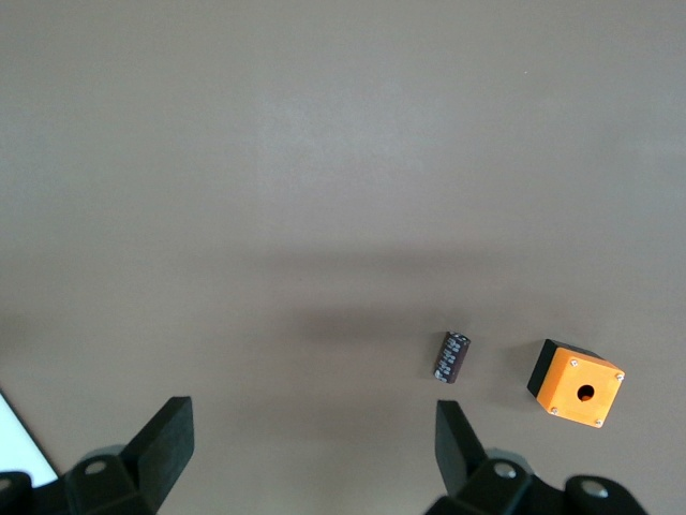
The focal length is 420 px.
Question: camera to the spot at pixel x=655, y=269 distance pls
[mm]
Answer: about 532 mm

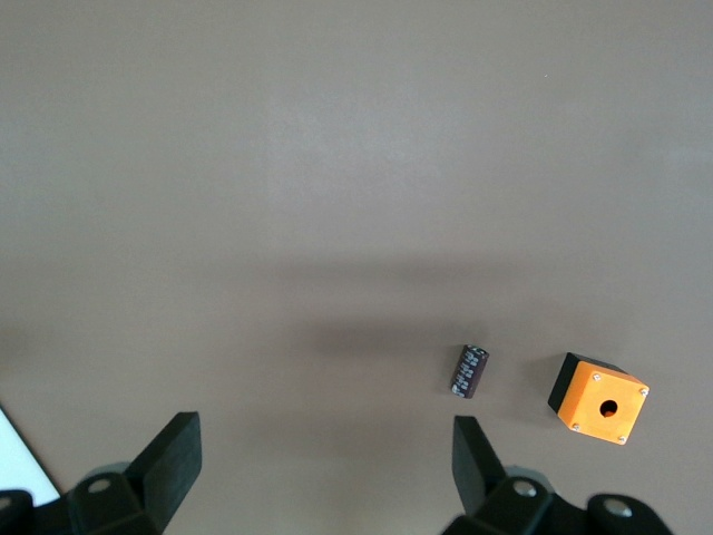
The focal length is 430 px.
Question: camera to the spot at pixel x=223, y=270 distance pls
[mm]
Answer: about 542 mm

